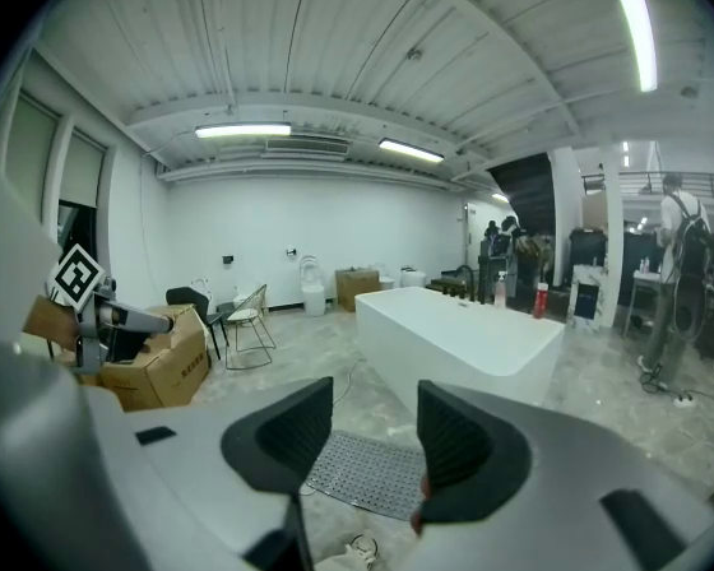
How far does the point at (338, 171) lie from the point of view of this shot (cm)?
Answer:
320.4 cm.
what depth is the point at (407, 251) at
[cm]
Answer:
431.7 cm.
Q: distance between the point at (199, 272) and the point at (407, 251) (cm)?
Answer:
422.7 cm.
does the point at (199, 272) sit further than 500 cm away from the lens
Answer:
No.
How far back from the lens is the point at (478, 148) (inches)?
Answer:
105.1 in.
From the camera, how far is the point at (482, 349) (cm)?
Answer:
67.8 cm.
